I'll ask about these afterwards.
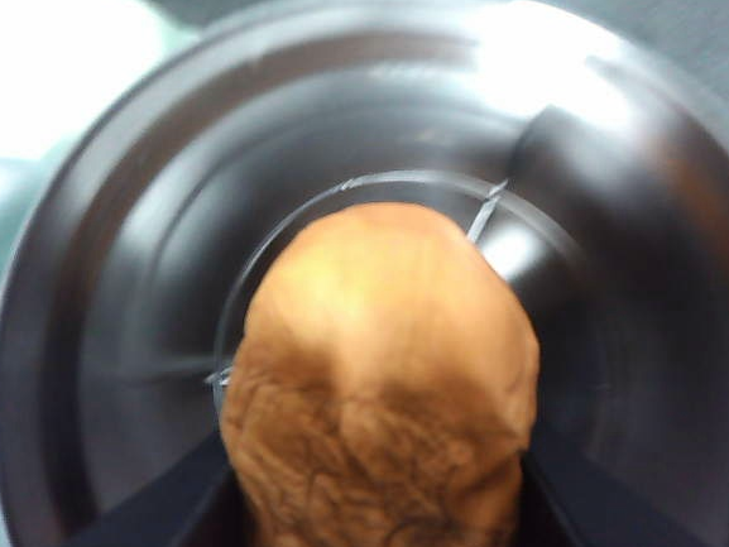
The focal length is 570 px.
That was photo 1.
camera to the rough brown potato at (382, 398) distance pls Approximately 7.3 centimetres
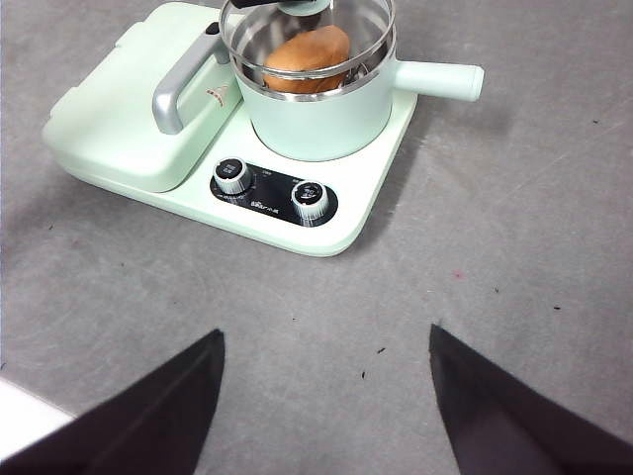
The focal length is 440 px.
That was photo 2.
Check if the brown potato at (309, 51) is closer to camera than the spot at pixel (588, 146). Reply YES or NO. YES
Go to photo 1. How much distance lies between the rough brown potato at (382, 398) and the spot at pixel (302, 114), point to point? Approximately 7.7 centimetres
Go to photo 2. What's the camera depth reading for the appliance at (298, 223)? Approximately 41.4 centimetres
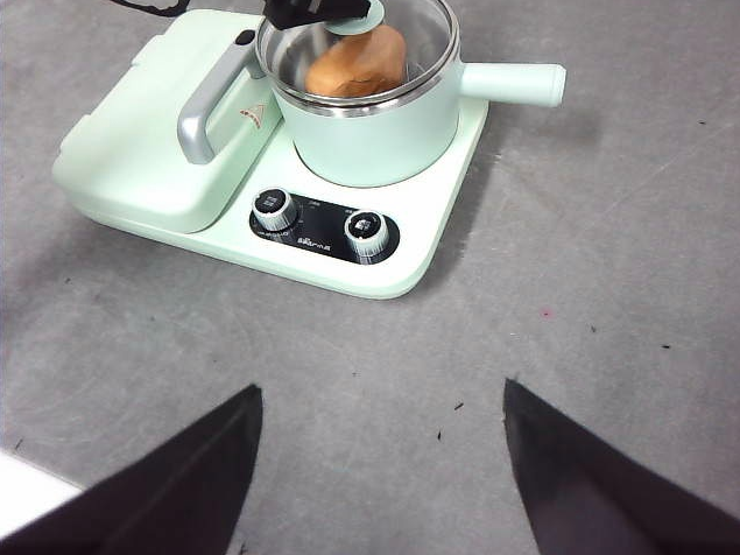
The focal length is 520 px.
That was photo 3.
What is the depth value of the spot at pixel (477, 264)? Approximately 46.1 centimetres
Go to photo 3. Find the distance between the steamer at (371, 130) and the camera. Approximately 39.4 centimetres
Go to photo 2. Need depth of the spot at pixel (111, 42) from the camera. Approximately 69.1 centimetres
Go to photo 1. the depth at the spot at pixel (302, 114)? Approximately 12.8 centimetres
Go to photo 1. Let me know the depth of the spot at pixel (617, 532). Approximately 7.0 centimetres
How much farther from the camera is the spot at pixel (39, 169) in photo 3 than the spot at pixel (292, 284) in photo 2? 17.1 centimetres
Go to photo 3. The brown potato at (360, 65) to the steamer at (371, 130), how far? Approximately 5.9 centimetres
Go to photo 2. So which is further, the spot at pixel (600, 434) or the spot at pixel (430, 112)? The spot at pixel (430, 112)
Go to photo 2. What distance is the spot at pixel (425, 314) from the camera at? Approximately 41.6 centimetres
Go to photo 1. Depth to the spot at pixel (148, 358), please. Approximately 12.1 centimetres
